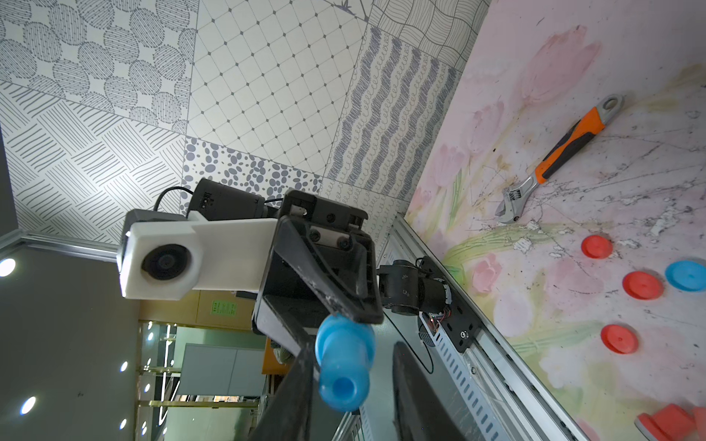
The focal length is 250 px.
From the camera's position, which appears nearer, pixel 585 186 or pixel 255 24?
pixel 585 186

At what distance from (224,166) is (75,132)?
29.7cm

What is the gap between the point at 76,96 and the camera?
1.626 ft

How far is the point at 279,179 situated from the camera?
0.658 meters

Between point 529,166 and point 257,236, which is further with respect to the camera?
point 529,166

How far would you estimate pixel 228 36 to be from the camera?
51.3 cm

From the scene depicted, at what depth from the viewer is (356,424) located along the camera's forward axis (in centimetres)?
75.2

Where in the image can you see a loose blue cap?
(686, 275)

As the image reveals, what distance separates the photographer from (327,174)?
68.2 cm

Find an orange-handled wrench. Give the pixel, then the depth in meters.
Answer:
[561,152], 0.342 meters

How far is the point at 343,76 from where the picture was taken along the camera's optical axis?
1.941ft

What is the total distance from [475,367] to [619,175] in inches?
12.71

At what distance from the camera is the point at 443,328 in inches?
19.60

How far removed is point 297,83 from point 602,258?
24.08 inches

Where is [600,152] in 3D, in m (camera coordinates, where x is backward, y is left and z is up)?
(-0.314, -0.310, 0.080)

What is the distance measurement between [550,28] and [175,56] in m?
0.708

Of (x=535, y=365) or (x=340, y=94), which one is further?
(x=340, y=94)

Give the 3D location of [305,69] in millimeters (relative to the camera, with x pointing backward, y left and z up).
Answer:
(-569, 112, 328)

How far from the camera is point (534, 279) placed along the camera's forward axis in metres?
0.360
